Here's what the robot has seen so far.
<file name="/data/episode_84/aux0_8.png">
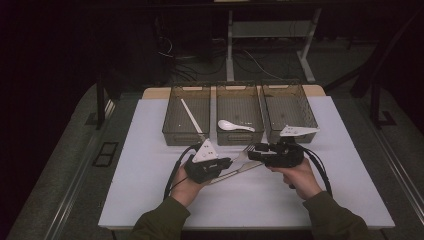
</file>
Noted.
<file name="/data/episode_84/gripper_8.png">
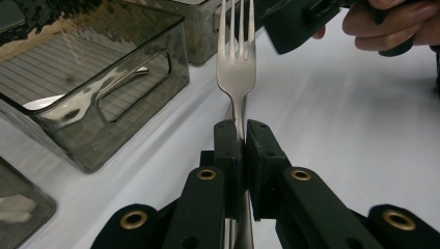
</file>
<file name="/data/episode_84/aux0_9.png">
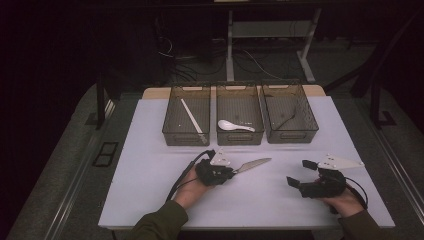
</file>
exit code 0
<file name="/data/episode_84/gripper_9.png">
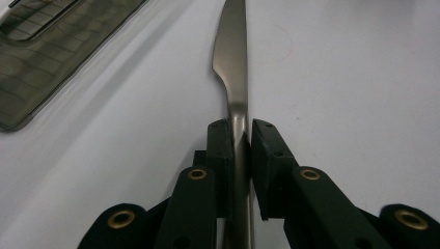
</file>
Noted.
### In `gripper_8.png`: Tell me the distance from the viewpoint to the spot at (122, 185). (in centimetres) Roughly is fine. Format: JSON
{"answer_cm": 18}

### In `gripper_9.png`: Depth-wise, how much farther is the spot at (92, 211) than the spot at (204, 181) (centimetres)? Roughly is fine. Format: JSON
{"answer_cm": 4}

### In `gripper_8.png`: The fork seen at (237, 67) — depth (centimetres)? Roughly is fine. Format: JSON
{"answer_cm": 14}

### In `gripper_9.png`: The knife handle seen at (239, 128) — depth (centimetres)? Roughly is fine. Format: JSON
{"answer_cm": 10}

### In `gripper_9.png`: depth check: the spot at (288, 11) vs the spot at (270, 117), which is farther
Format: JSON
{"answer": "spot at (288, 11)"}

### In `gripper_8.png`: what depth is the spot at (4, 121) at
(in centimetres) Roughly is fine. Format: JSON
{"answer_cm": 23}

